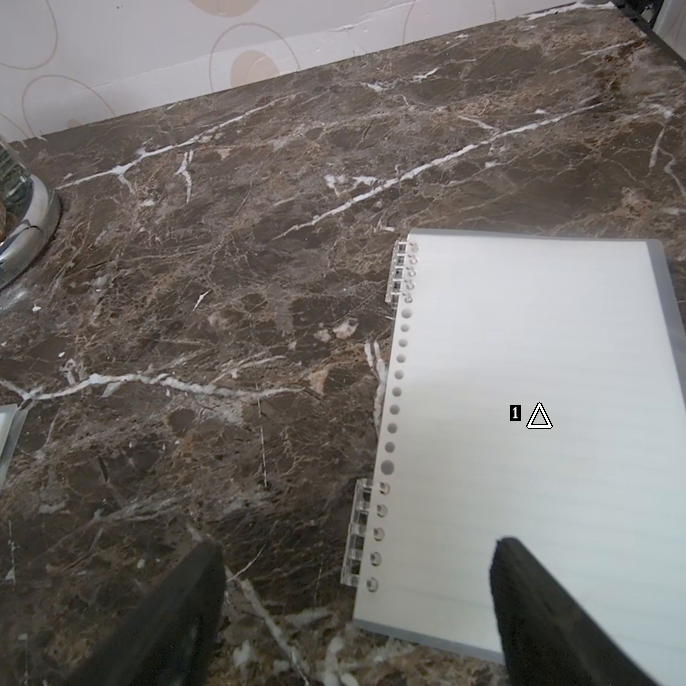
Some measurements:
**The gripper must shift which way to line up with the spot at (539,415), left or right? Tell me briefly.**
Right, no doubt.

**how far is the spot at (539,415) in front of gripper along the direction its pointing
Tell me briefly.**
9.6 centimeters.

